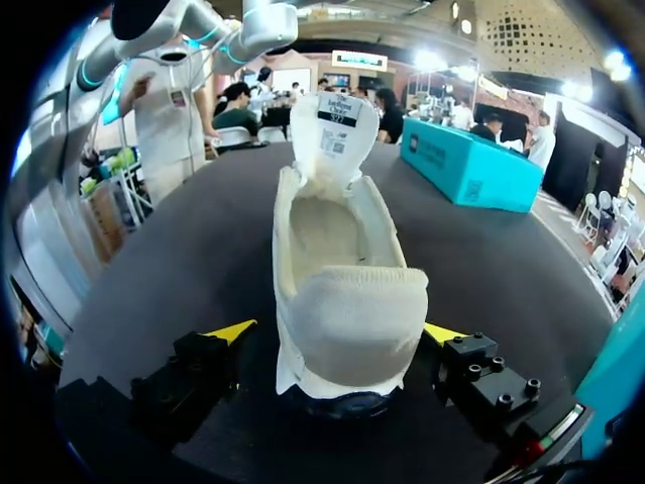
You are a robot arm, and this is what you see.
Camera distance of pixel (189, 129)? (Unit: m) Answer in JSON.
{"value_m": 0.792}

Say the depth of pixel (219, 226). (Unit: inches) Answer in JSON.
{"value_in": 11.8}

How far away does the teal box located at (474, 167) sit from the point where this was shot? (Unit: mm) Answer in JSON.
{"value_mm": 315}

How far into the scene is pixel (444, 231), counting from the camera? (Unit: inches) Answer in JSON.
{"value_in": 11.4}

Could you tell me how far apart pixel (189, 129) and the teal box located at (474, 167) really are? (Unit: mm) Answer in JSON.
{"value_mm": 1144}

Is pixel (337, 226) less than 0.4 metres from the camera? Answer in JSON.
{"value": true}

